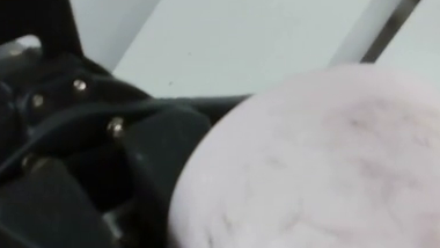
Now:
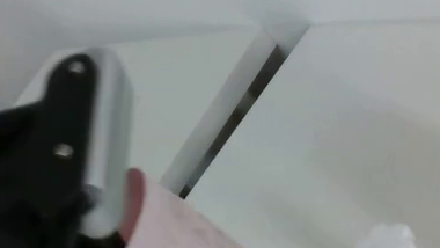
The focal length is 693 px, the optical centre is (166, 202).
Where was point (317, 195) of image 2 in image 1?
out of view
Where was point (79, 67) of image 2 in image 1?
moved
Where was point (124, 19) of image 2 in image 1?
out of view
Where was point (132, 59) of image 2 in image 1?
out of view
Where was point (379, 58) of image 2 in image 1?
out of view
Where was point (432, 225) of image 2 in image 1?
out of view
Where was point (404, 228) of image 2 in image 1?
out of view
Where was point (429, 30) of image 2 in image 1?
out of view
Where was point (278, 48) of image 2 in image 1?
out of view
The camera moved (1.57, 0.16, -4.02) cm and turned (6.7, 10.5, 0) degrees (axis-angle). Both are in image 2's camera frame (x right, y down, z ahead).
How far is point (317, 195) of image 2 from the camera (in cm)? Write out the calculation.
In image 1: out of view, so can't triangulate
Depth ≈ 61.3 cm
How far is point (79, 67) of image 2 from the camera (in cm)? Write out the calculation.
In image 1: it moved, so can't triangulate
Depth ≈ 27.7 cm
